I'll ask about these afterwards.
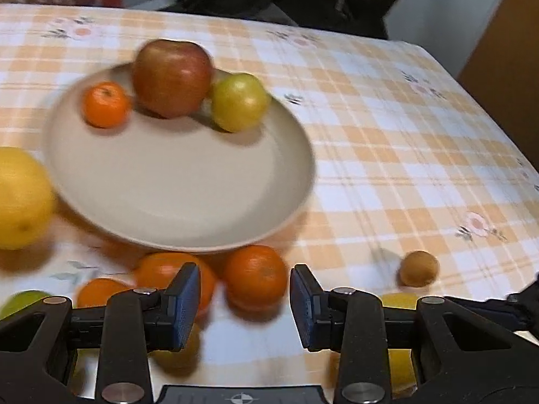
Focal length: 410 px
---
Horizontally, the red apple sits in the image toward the left.
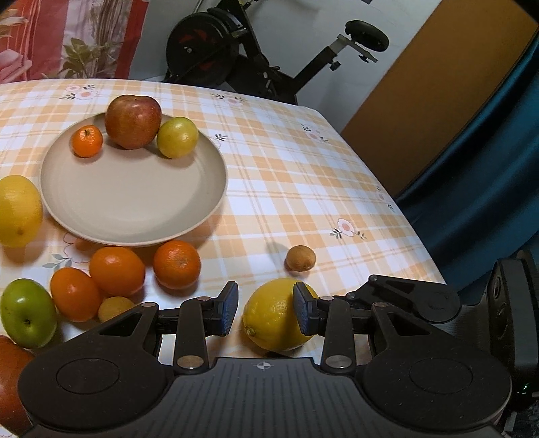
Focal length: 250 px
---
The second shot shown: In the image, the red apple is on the left.
